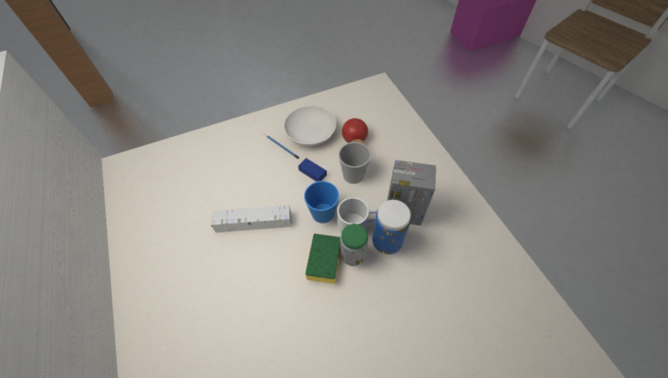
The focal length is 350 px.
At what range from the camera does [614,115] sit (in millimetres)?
2297

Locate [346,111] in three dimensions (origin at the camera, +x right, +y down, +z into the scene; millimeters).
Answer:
(41, -246, 1119)

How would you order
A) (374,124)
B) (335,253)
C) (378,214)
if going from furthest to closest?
(374,124), (335,253), (378,214)

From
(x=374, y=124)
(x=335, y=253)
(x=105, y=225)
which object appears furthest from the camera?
(x=374, y=124)

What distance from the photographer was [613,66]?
1.87m

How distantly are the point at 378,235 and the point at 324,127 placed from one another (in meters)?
0.43

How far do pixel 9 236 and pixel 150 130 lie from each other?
6.335 ft

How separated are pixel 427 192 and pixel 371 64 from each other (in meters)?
2.08

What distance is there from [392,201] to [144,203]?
25.92 inches

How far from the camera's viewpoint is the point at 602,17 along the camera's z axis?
2.11 metres

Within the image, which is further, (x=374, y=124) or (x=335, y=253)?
(x=374, y=124)

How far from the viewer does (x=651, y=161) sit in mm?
2085

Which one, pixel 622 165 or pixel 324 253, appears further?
pixel 622 165

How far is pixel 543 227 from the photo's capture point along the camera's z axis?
6.114 ft

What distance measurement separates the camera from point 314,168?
96.6 centimetres

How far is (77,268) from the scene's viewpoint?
0.71 metres

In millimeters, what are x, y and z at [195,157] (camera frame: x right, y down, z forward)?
(-403, -91, 1027)

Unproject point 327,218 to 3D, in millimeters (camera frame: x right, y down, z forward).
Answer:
(-17, 73, 874)

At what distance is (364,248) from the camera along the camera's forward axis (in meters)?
0.76

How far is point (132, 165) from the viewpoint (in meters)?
1.01

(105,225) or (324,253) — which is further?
(105,225)

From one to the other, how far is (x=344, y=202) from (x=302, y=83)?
186.6 cm

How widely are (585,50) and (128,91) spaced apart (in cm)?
291.2
